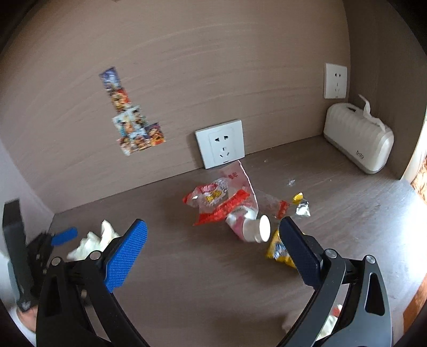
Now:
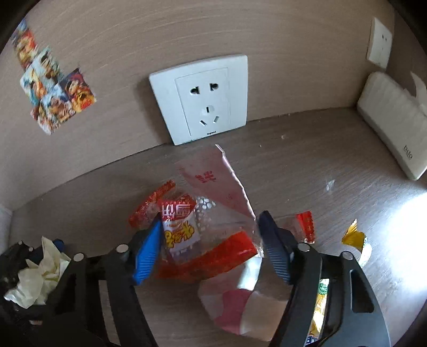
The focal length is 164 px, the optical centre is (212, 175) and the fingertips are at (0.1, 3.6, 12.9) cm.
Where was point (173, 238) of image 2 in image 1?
[211, 198]
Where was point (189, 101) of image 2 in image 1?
[214, 144]
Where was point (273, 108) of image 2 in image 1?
[260, 145]
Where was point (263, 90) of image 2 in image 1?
[252, 135]
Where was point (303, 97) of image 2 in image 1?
[278, 135]
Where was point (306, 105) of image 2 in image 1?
[282, 140]
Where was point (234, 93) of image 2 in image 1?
[236, 140]
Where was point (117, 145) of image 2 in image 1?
[173, 166]
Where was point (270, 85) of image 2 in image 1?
[256, 132]
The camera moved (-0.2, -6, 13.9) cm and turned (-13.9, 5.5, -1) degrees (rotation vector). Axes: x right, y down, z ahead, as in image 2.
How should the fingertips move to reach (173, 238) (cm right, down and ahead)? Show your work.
Match in image 1: (211, 198)
Lens distortion: small
Without the rotation = (211, 198) rotated by (13.9, -5.5, 1) degrees = (195, 158)
Disparity in y = 158 − 238 = -80 px
Pixels from centre = 158 − 175 = -17 px
Depth = (focal length × move down − pixels from centre × move ahead) ÷ disparity = (164 × (-6) − (-17) × 13.9) ÷ (-80) = (-984 − (-236.3)) ÷ (-80) = -747.7 ÷ (-80) = 9.3 cm
Right of the camera ≈ -2.4 cm
Down from the camera ≈ 3.9 cm
From the fingertips = (right, down, depth) − fingertips = (-2.4, 3.9, 9.3) − (0.1, 3.6, 12.9) = (-2.5, 0.3, -3.6) cm
Between the fingers? maybe
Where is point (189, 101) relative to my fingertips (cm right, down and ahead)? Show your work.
Match in image 1: (214, 144)
Lens distortion: too large to triangulate
Depth by eye ≈ 13.4 cm
Right of the camera ≈ -2.1 cm
Down from the camera ≈ -6.6 cm
From the fingertips = (right, down, depth) − fingertips = (-2.1, -6.6, 13.4) − (0.1, 3.6, 12.9) = (-2.2, -10.2, 0.5) cm
Between the fingers? no
